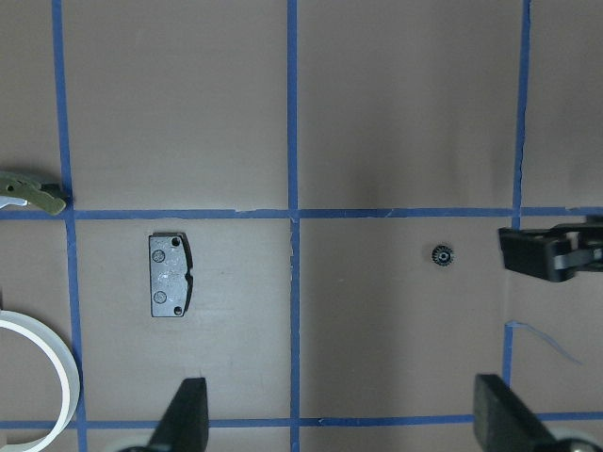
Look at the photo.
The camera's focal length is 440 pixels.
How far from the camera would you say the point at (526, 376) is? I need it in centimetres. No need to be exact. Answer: 45 cm
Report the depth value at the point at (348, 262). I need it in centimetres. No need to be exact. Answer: 42 cm
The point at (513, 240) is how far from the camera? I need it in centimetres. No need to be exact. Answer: 32 cm
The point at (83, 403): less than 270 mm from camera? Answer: no
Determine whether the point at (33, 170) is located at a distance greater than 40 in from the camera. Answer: no
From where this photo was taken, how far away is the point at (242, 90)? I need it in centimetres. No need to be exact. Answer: 39 cm
